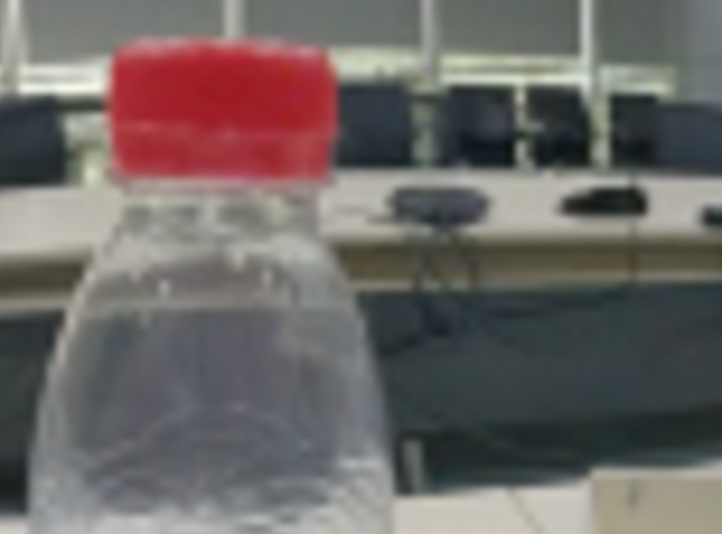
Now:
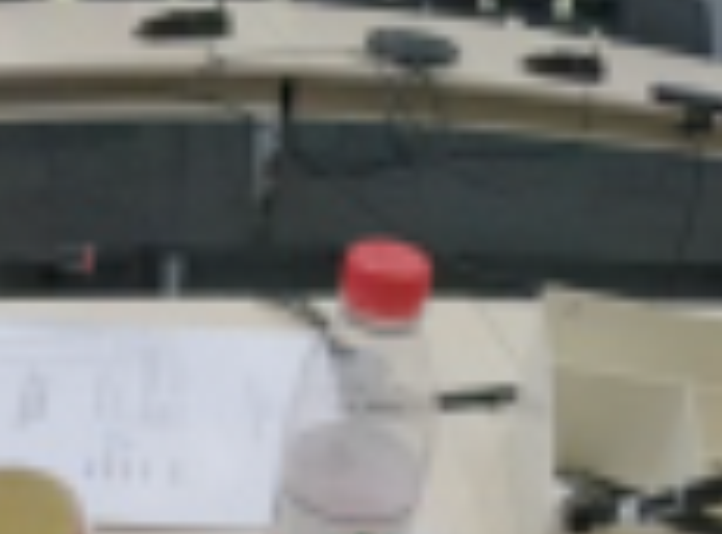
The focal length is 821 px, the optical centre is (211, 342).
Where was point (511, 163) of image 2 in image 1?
[558, 319]
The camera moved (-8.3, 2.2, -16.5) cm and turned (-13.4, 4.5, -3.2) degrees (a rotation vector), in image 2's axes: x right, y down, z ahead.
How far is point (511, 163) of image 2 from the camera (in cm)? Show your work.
Match in image 1: (558, 319)
Lens distortion: too large to triangulate
Depth by eye: about 194.5 cm
